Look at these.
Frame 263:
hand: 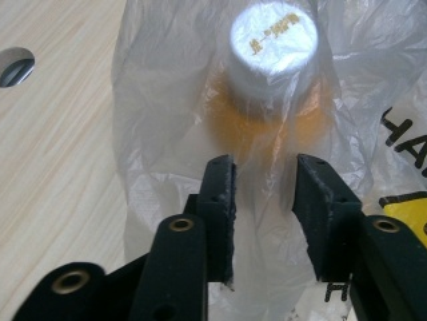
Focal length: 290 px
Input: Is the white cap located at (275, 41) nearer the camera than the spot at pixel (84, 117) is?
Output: yep
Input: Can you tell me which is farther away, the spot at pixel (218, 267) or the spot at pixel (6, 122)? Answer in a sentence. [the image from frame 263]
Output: Comparing the spot at pixel (6, 122) and the spot at pixel (218, 267), the more distant object is the spot at pixel (6, 122).
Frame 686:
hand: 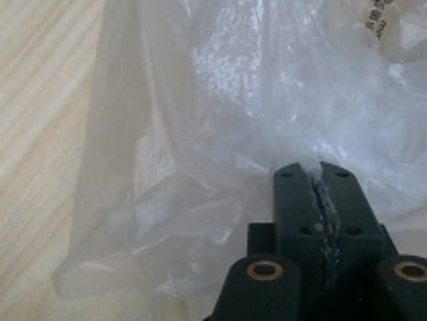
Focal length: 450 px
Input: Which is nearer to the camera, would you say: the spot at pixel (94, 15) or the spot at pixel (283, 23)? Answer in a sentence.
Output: In this photo, of the spot at pixel (94, 15) and the spot at pixel (283, 23), the one closer to the camera is the spot at pixel (283, 23).
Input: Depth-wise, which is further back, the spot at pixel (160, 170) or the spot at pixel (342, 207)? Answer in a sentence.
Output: Looking at the spot at pixel (160, 170) and the spot at pixel (342, 207), the one further back is the spot at pixel (160, 170).
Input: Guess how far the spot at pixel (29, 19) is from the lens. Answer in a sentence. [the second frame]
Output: The z-distance from the camera to the spot at pixel (29, 19) is 17.1 cm.
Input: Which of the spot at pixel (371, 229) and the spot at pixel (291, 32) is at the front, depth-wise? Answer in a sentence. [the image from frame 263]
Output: Of the two, the spot at pixel (371, 229) and the spot at pixel (291, 32), the one nearest the camera is the spot at pixel (371, 229).
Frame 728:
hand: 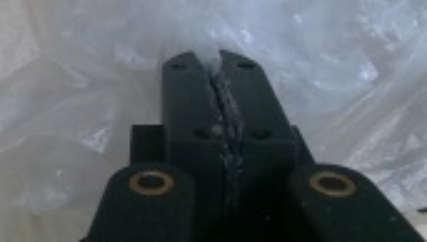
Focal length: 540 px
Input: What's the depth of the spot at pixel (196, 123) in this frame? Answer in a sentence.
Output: From the look of it, the spot at pixel (196, 123) is 8.2 cm from the camera.
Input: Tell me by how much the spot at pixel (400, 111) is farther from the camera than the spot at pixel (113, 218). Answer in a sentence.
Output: The spot at pixel (400, 111) sits deeper in the scene than the spot at pixel (113, 218), by 4.4 cm.
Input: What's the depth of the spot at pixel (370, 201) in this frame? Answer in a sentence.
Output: The spot at pixel (370, 201) appears at a camera distance of 7.1 cm.
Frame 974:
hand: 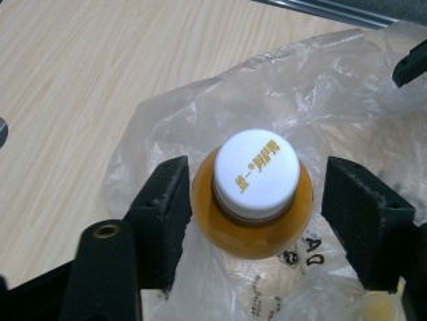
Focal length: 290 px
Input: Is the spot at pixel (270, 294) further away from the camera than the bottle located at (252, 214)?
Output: yep
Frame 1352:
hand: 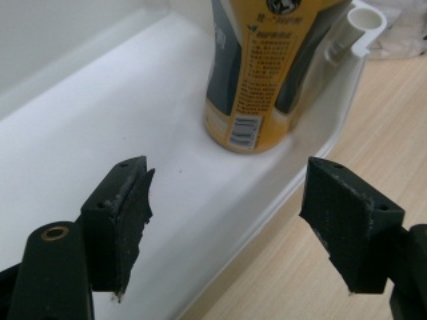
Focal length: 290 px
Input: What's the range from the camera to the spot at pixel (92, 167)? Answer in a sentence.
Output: From the lens, the spot at pixel (92, 167) is about 19.1 cm away.
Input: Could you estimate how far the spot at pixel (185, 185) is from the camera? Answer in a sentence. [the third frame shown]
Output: The z-distance from the camera to the spot at pixel (185, 185) is 7.1 cm.
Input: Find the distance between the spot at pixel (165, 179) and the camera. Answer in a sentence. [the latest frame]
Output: The estimated depth of the spot at pixel (165, 179) from the camera is 19.0 cm.
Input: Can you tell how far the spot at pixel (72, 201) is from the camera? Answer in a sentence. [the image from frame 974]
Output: The range from the camera to the spot at pixel (72, 201) is 27.5 cm.
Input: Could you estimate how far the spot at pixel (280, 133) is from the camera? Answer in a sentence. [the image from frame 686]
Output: The estimated depth of the spot at pixel (280, 133) from the camera is 11.4 cm.
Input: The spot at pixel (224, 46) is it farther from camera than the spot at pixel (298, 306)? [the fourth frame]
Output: yep
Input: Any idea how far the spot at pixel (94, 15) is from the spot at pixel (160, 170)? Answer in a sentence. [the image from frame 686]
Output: Measured in 3D, the distance from the spot at pixel (94, 15) to the spot at pixel (160, 170) is 7.2 cm.
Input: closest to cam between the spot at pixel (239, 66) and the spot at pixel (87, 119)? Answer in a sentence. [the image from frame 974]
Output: Between the spot at pixel (87, 119) and the spot at pixel (239, 66), the nearer to the camera turns out to be the spot at pixel (239, 66).
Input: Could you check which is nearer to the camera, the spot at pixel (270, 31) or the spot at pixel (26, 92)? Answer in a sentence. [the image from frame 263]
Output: Of the spot at pixel (270, 31) and the spot at pixel (26, 92), the one in front from the camera's view is the spot at pixel (270, 31).
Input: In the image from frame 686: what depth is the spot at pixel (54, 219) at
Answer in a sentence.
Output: The distance from the camera to the spot at pixel (54, 219) is 14.8 cm.
